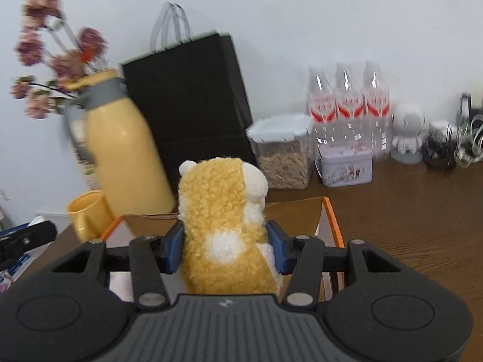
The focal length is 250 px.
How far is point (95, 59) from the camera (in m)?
0.399
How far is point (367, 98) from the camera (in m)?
0.460
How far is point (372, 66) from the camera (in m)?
0.440
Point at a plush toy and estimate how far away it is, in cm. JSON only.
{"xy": [227, 250], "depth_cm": 10.8}
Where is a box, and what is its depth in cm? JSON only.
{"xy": [344, 165], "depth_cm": 44.4}
